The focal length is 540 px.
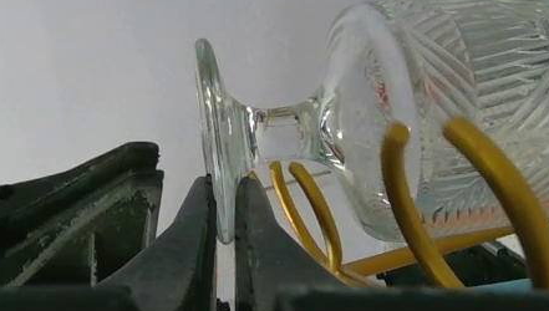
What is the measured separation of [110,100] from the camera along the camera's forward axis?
849 mm

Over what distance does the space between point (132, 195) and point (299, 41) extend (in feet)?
2.364

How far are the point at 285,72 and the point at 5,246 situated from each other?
711 millimetres

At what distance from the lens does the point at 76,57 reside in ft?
2.685

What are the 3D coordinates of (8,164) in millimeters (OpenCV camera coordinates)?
(-431, 16, 840)

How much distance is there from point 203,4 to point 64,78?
0.252m

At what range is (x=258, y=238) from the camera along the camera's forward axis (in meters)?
0.096

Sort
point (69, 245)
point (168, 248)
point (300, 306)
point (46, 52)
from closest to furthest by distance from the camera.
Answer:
point (300, 306), point (168, 248), point (69, 245), point (46, 52)

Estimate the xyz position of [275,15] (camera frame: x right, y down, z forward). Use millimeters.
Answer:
(1, -230, 874)

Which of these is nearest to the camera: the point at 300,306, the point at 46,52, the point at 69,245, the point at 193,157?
the point at 300,306

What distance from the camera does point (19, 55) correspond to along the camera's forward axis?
797mm

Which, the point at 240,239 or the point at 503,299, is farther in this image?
the point at 240,239

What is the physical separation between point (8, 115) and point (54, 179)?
0.683 meters

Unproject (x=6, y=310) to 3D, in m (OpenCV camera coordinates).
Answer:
(-0.017, 0.010, 0.033)

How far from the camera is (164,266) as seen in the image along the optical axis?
8.2 cm

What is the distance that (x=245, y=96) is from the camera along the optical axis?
2.954 feet

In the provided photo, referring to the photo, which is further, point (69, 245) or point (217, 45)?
point (217, 45)

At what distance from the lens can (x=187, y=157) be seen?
90.6 centimetres

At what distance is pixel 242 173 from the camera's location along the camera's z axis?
140 millimetres

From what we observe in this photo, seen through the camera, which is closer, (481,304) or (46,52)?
(481,304)

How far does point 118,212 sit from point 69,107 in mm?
687

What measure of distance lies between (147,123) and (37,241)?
0.673m

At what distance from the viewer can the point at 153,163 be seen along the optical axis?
8.67 inches
